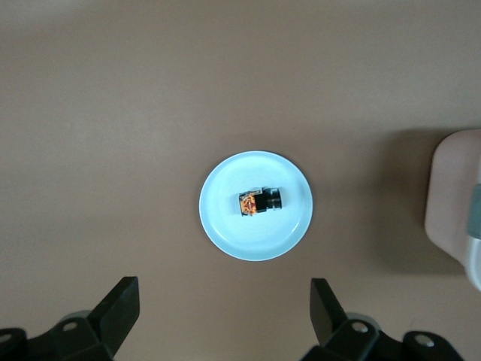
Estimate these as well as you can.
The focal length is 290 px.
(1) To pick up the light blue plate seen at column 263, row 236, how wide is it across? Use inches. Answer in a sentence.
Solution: The light blue plate seen at column 263, row 236 measures 7.3 in across.
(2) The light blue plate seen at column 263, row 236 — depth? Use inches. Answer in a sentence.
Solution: The z-distance from the camera to the light blue plate seen at column 263, row 236 is 19.8 in.
